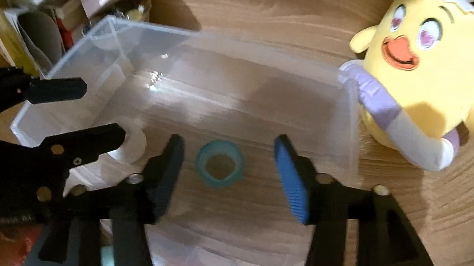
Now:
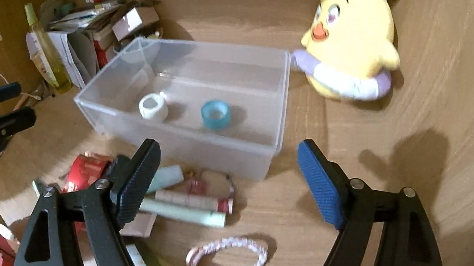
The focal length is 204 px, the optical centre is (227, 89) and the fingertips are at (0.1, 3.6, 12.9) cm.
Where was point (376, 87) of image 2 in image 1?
[452, 156]
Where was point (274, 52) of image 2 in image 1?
[327, 73]
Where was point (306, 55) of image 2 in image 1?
[375, 84]
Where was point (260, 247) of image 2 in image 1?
out of view
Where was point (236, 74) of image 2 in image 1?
[256, 88]
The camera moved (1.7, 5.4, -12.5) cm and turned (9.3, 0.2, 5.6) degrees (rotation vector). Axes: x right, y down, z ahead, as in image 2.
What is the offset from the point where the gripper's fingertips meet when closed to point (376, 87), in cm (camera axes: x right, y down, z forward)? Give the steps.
Same point in image 1: (452, 156)
Lens distortion: too large to triangulate
Estimated depth ≈ 20.0 cm
Right of the camera ≈ 18.2 cm
Down from the camera ≈ -0.3 cm
Offset = (right, down, depth) - fingertips = (18.2, -0.3, 20.0) - (0.1, 3.6, 12.9) = (18.1, -3.9, 7.1) cm
Is that point where the fingertips would close? no
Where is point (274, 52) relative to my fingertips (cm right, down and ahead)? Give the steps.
Same point in image 1: (327, 73)
Lens distortion: too large to triangulate
Estimated depth ≈ 27.8 cm
Right of the camera ≈ 6.6 cm
Down from the camera ≈ -5.2 cm
Offset = (right, down, depth) - fingertips = (6.6, -5.2, 27.8) - (0.1, 3.6, 12.9) = (6.5, -8.8, 14.9) cm
Is that point where the fingertips would close? no
